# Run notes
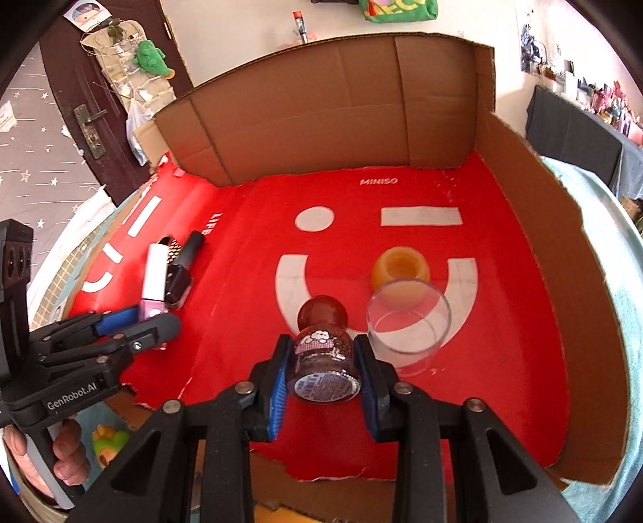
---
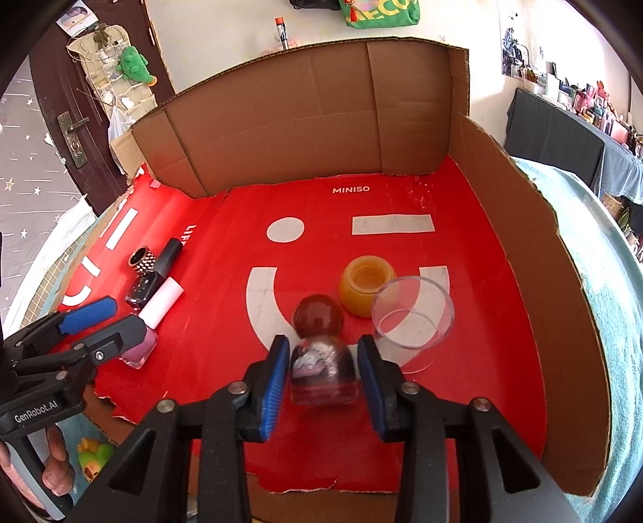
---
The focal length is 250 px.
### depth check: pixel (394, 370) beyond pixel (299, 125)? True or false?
False

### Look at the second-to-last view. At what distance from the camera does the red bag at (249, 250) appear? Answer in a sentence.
I'd say 19.6 cm.

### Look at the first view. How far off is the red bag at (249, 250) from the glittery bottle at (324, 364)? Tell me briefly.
Best guess: 13.5 cm.

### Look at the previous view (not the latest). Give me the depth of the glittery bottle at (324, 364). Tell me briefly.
Roughly 8.9 cm from the viewpoint.

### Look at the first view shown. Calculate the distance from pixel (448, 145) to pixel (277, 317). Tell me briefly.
About 21.4 cm, straight-line.

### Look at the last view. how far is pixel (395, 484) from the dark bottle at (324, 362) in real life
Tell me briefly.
Straight line: 7.0 cm.

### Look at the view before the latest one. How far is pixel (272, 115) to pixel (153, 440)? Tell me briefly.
Looks like 25.9 cm.

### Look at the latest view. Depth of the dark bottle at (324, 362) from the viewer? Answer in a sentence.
The camera is 9.9 cm from the dark bottle at (324, 362).

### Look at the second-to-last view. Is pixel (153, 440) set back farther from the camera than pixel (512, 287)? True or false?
False

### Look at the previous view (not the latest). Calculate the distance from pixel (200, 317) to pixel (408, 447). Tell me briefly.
~16.1 cm

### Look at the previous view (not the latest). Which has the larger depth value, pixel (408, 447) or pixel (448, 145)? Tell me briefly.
Pixel (448, 145).

